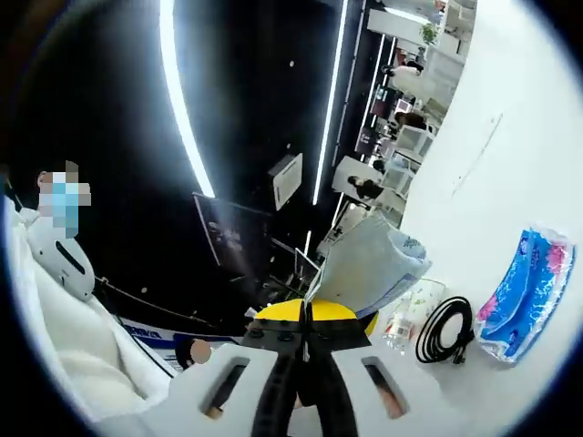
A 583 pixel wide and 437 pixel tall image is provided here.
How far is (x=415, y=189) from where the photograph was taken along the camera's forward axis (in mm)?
930

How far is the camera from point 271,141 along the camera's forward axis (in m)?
2.943

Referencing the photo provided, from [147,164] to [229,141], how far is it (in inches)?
42.56

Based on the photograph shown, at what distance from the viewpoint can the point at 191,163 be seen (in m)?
1.642

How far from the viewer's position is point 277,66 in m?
2.081

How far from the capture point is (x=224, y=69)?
152.1 centimetres

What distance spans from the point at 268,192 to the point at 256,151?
1.003 metres

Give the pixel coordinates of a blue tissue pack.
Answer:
[526,296]

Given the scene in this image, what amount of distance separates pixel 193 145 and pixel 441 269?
197.2 cm

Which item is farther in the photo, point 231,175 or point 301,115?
point 301,115

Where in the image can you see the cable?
[445, 332]

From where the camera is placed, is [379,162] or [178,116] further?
[379,162]

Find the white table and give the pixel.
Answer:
(510, 182)

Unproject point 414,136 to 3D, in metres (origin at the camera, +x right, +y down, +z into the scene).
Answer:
(1.559, -1.061, 2.165)

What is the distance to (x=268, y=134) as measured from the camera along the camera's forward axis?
277.7cm

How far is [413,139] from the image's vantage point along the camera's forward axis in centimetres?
225.3

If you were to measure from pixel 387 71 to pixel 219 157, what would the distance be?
8.417 ft

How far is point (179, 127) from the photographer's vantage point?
1.313m

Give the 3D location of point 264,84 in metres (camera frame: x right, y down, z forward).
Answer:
(-0.497, -1.730, 2.126)

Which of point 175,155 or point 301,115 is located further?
point 301,115
